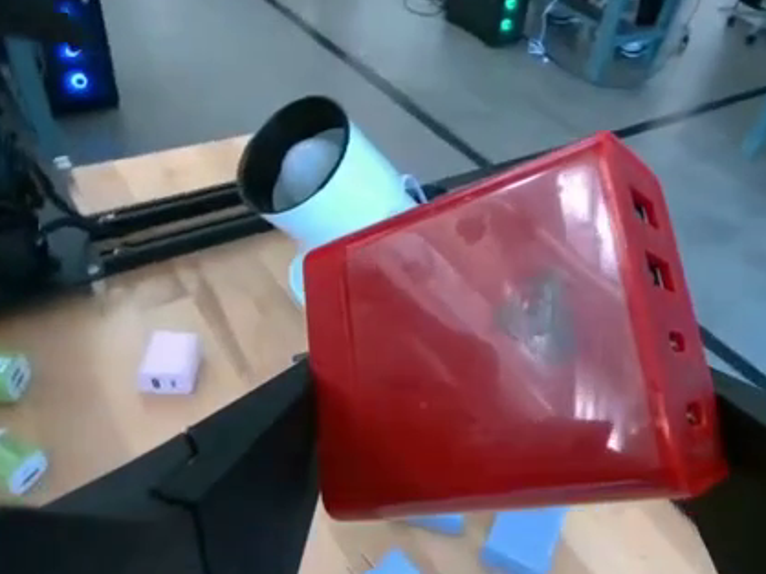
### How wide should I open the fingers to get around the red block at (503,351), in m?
Something like 0.057 meters.

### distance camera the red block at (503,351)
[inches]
I'd estimate 3.1 inches.

